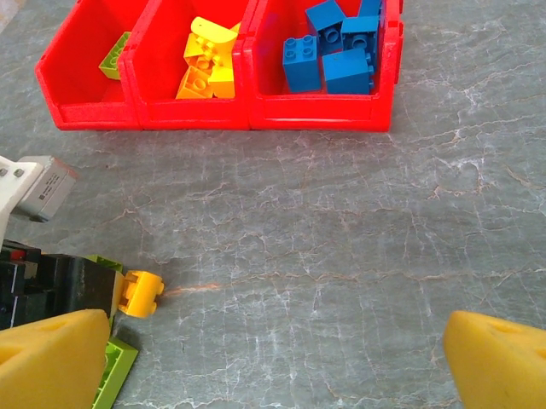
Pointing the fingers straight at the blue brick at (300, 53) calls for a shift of 2.2 cm to the right and 6.2 cm up.
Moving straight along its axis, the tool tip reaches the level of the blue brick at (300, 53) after 27.0 cm.
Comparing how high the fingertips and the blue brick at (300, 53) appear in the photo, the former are lower.
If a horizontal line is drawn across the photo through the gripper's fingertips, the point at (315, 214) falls above it.
